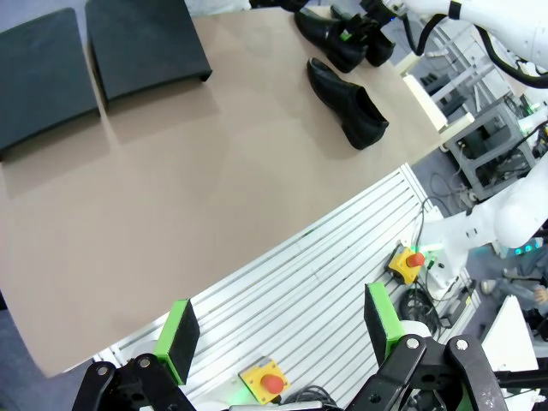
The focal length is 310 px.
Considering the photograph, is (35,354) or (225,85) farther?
(225,85)

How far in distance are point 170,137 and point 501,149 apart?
2.376 metres

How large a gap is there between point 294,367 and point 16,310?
58.6cm

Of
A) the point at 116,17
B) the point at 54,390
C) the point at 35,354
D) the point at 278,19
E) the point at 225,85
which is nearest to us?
the point at 35,354

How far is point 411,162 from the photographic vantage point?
83.0 cm

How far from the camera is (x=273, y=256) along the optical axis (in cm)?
71.6

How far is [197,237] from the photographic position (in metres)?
0.525

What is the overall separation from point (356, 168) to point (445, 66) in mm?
3298

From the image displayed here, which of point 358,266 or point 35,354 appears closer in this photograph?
point 35,354

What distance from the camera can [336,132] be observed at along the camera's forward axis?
2.380ft

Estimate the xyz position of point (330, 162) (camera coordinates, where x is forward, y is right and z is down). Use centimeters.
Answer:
(68.9, 12.6, -10.8)

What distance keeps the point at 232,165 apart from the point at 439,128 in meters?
1.168

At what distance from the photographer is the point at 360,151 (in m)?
0.737

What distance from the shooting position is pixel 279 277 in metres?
0.707

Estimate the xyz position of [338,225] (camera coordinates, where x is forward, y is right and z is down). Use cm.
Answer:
(81.0, 16.8, 4.0)

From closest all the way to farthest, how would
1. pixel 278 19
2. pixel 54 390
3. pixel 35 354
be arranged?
pixel 35 354 → pixel 278 19 → pixel 54 390

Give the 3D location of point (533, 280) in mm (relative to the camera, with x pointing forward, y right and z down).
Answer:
(1925, 2186, 591)

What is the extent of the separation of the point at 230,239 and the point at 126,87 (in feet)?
1.096

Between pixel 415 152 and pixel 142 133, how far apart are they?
0.718 meters

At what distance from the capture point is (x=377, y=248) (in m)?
0.838

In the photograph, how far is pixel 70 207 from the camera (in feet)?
1.479

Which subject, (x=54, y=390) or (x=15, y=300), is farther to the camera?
(x=54, y=390)

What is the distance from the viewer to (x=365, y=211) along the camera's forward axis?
858 millimetres
